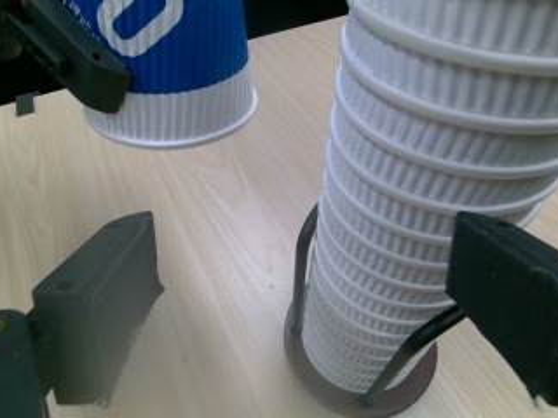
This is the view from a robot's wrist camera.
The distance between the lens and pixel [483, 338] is 28.3 cm.
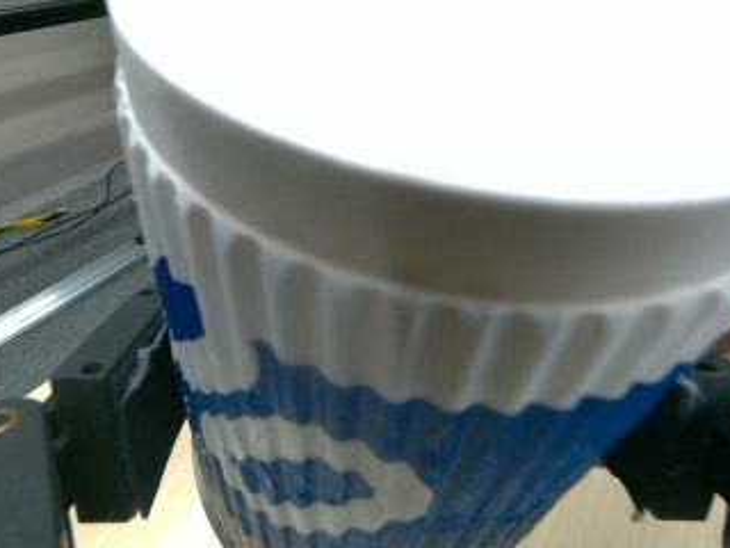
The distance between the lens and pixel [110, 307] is 134.8 cm.
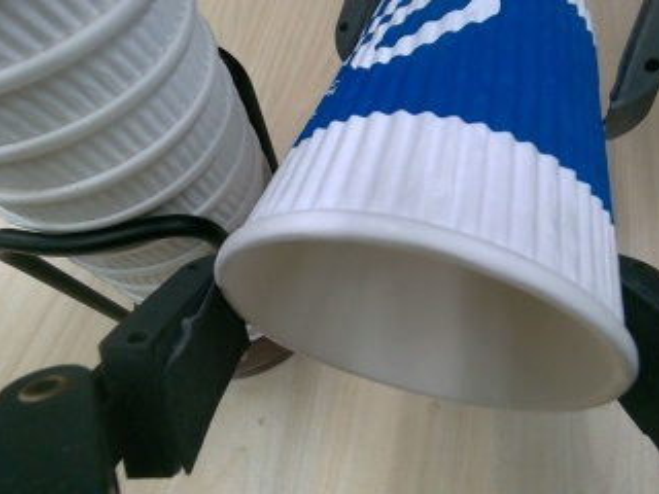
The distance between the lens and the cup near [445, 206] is 4.8 cm.
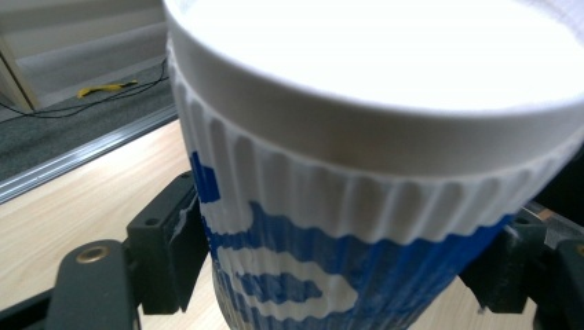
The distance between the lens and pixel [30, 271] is 32.6 cm.
